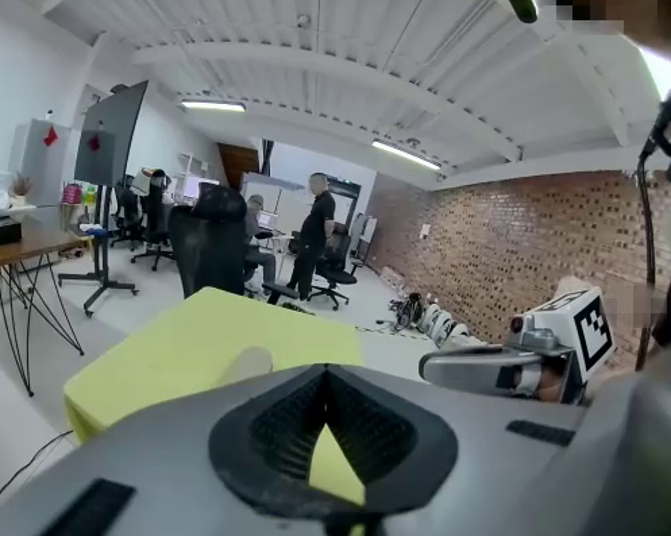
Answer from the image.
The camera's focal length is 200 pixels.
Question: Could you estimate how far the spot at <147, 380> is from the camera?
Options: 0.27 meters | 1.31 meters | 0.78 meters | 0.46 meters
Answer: 0.27 meters

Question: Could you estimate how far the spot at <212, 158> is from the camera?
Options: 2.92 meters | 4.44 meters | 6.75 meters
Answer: 4.44 meters

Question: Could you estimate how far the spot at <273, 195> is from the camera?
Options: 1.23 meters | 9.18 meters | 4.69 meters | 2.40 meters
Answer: 4.69 meters

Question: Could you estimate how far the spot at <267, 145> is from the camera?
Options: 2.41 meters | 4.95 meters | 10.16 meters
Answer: 4.95 meters

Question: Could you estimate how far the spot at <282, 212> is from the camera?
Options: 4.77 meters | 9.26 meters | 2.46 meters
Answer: 4.77 meters

